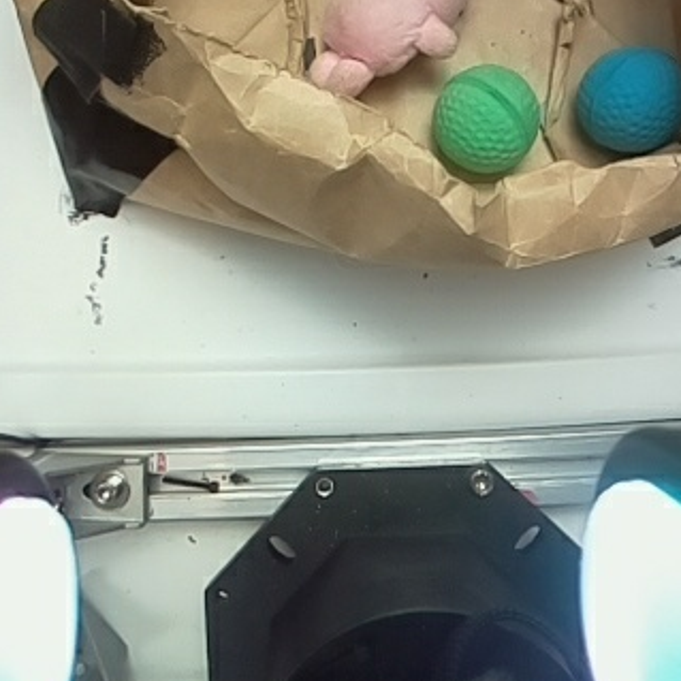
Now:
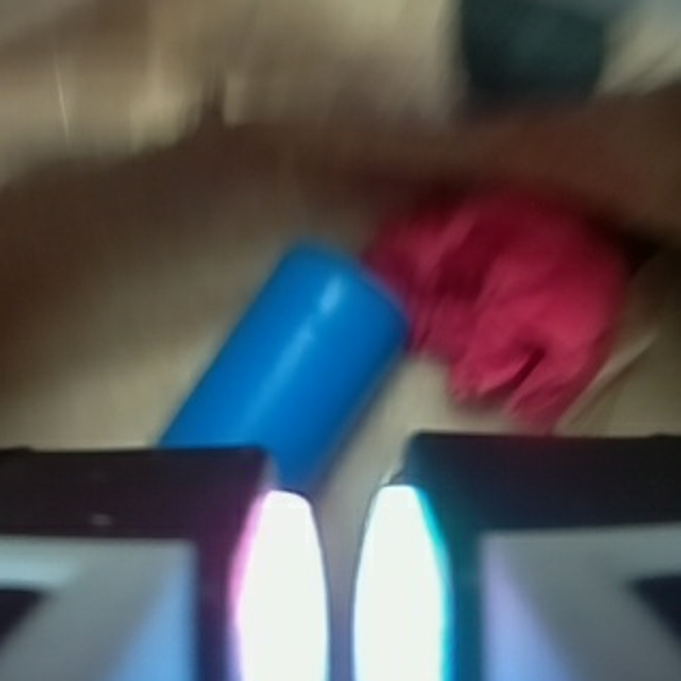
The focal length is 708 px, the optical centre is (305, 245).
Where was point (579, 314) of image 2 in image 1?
out of view
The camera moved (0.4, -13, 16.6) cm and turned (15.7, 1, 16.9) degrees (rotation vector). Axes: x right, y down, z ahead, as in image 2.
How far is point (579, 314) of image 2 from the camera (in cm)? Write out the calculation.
In image 1: out of view, so can't triangulate
Depth by eye ~ 13.8 cm
